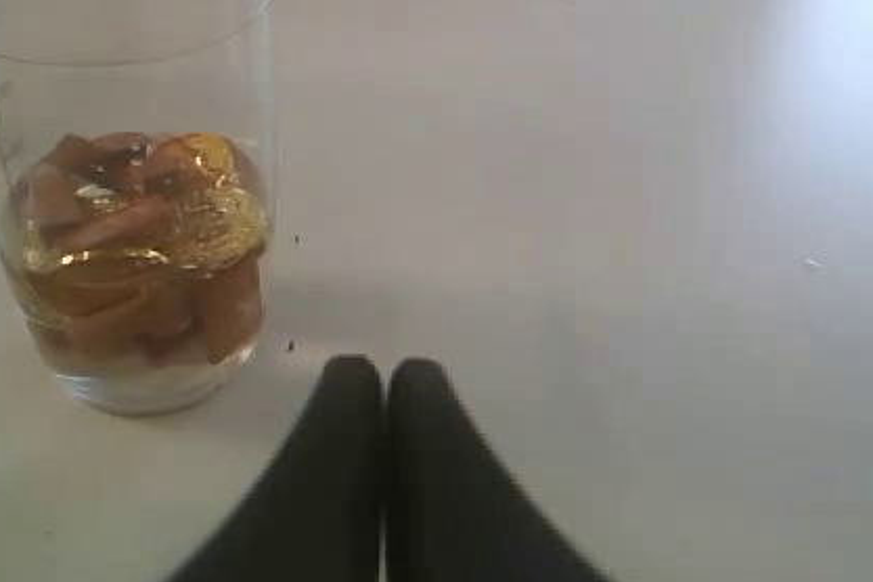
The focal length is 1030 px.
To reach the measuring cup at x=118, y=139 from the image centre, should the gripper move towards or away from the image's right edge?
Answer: away from
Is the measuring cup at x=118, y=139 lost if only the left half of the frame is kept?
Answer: no
